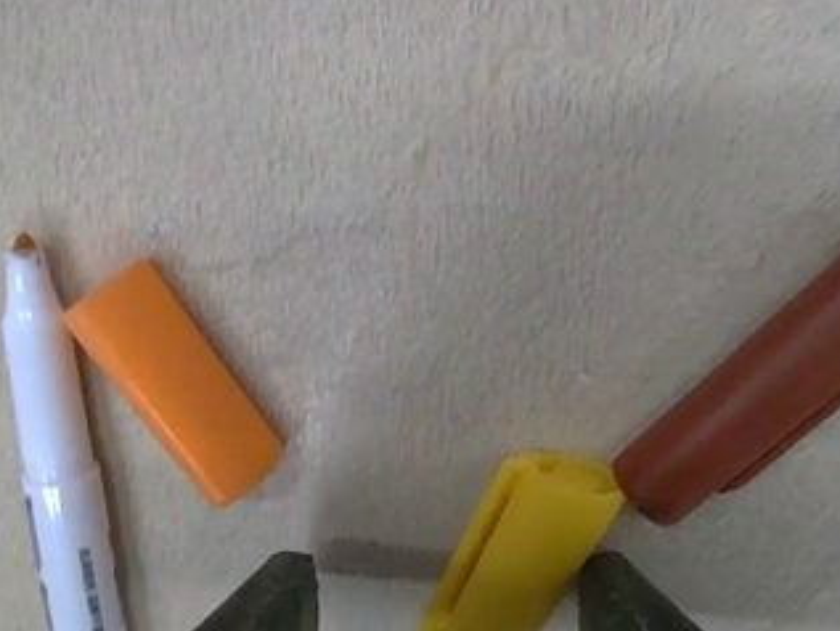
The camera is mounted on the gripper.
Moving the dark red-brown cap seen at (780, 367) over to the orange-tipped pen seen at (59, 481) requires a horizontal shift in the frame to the left.
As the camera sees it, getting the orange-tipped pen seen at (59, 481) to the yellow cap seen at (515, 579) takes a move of 5.9 cm right, 1.2 cm down and 0.1 cm back.
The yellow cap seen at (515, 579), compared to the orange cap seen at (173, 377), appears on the right side in the image.
